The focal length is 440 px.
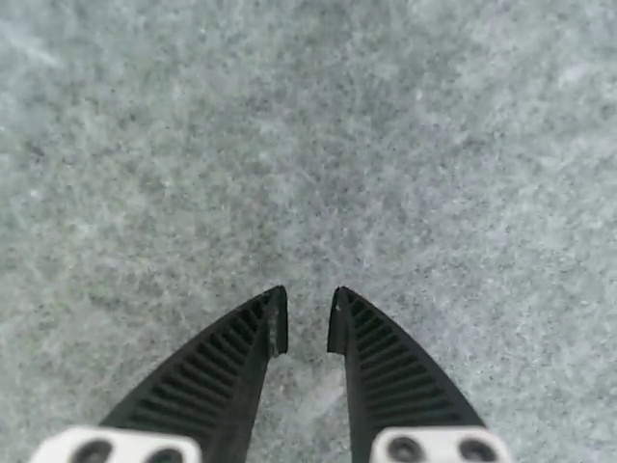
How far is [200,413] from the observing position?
0.08 m

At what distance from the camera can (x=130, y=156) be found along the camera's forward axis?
122 mm

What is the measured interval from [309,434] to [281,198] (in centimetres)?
7.3

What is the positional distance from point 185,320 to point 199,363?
0.121 feet

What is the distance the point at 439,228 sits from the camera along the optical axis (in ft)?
0.42

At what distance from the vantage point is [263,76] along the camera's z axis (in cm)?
12.1

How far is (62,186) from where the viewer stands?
0.12m

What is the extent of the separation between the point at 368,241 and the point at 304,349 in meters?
0.04

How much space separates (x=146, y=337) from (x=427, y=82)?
10.9cm

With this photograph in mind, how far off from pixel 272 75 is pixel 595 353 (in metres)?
0.13

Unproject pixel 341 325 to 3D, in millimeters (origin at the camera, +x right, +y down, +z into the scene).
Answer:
(10, 25, 111)

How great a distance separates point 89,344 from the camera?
0.13 m

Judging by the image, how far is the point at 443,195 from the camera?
0.13m

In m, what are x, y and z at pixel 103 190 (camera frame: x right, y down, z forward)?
(-0.056, -0.010, 0.123)

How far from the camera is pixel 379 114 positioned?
0.12m

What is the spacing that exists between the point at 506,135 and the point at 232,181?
0.262 ft

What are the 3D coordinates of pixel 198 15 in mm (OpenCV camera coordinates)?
(-28, -56, 118)

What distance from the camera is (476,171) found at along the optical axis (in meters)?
0.13
